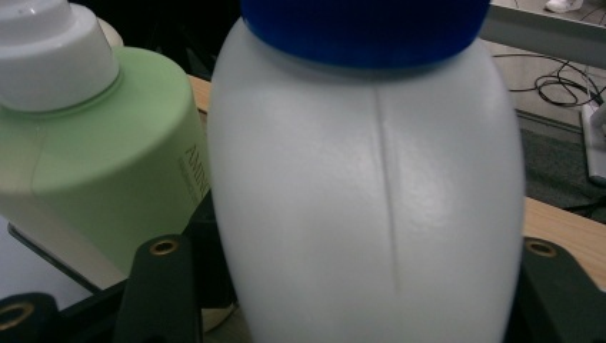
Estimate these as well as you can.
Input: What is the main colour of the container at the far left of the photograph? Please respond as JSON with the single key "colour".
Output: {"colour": "green"}
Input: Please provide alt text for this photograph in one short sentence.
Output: A white bottle with a blue cap stands between black gripper fingers, beside a green bottle with a white top.
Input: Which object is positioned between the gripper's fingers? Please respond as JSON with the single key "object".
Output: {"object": "white bottle"}
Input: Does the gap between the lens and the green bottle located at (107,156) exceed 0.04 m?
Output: Yes
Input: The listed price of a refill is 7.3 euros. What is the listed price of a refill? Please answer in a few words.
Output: 7.3 euros
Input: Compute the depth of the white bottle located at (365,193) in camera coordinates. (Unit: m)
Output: 0.062 m
